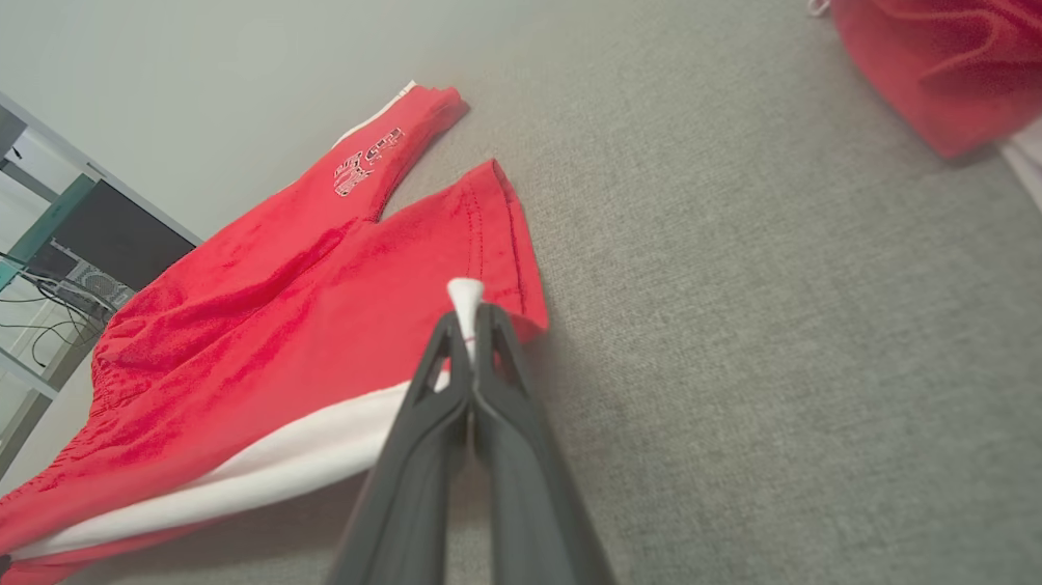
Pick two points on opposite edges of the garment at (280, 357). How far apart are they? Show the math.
True size ≈ 28.4 cm
Edges: (15, 558), (510, 185)
Apparent size = √((510 - 15)² + (558 - 185)²) = 620 px
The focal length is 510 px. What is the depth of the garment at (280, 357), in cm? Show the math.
Depth = focal length · true size / apparent size = 510 · 28.4 / 620 = 23.4 cm
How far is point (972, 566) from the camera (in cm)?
8.6
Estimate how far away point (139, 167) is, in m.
0.880
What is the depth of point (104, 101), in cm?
78.9
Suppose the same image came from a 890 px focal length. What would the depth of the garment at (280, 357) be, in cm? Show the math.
Depth = focal length · true size / apparent size = 890 · 28.4 / 620 = 40.8 cm
